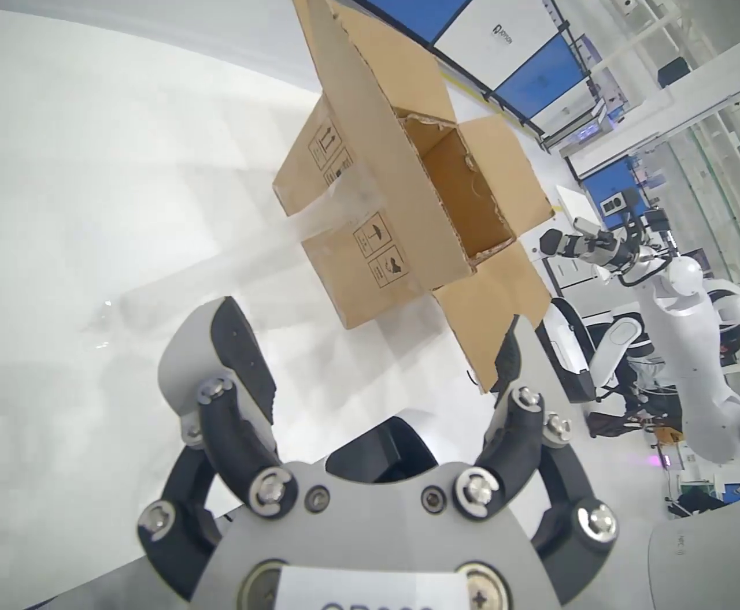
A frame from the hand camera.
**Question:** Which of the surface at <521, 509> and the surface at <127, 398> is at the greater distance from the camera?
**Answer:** the surface at <521, 509>

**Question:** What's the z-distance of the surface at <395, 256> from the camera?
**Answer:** 11.0 inches

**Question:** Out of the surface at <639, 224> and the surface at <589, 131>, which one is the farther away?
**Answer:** the surface at <589, 131>

